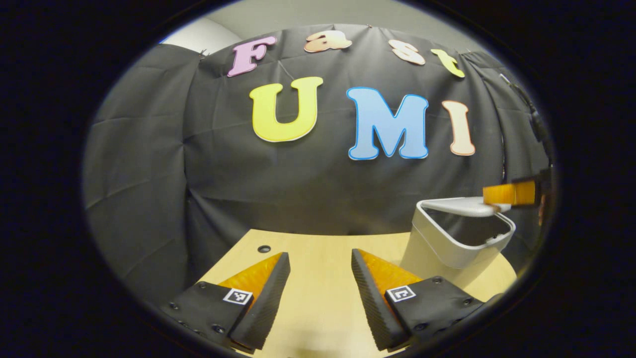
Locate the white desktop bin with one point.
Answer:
[449,248]

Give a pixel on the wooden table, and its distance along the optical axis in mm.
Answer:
(308, 248), 611 mm

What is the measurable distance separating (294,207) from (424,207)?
0.52 m

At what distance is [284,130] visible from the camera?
614 millimetres

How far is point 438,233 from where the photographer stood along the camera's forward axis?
0.656 feet

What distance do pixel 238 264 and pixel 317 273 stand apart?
302 mm

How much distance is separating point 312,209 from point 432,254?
526 mm

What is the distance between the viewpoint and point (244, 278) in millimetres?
88

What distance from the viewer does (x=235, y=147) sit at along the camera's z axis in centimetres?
65.6

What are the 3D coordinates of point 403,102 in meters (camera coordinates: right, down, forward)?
(0.363, -0.391, 0.517)

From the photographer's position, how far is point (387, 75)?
0.50 metres

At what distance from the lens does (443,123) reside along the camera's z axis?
506 mm

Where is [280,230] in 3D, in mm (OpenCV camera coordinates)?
(-178, 261, 732)

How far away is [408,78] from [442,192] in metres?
0.62

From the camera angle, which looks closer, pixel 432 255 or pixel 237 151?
pixel 432 255

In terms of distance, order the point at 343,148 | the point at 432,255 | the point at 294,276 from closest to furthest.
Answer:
the point at 432,255, the point at 294,276, the point at 343,148

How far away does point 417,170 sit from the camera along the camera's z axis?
577mm

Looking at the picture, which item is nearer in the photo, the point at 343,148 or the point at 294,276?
the point at 294,276

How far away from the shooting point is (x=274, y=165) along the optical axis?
0.65 m
